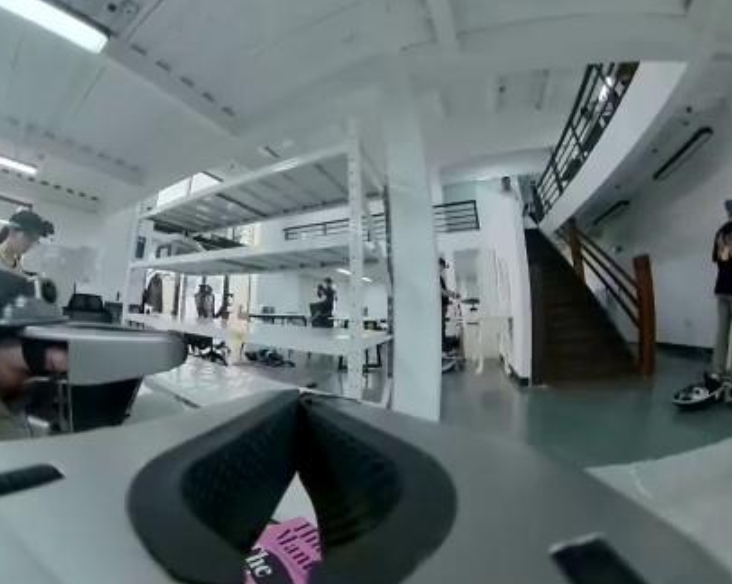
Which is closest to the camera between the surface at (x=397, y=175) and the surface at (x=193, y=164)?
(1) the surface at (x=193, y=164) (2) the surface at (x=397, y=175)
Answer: 2
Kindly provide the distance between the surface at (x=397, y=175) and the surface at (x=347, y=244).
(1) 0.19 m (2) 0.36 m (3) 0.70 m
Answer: 3
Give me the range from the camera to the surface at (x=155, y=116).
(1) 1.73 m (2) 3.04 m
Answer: 1
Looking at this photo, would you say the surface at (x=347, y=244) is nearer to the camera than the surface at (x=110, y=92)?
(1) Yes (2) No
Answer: 1
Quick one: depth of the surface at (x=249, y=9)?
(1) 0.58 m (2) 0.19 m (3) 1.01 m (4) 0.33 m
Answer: 3
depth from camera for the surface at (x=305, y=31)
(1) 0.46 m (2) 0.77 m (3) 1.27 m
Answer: 3
